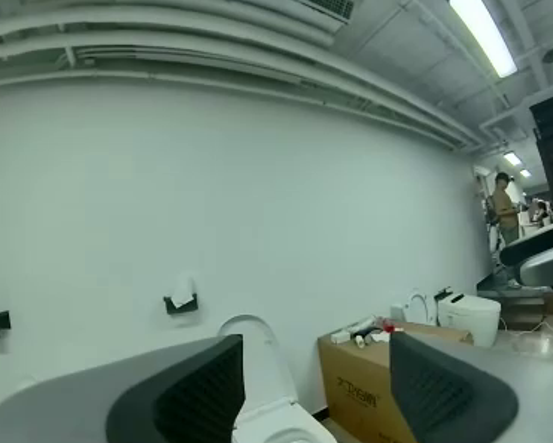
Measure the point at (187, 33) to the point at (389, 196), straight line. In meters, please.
2.12
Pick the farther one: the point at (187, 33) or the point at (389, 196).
point at (389, 196)
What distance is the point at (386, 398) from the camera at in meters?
0.85
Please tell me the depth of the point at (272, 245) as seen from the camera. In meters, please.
1.50
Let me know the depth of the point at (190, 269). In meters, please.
1.30
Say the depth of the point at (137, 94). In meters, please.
1.37
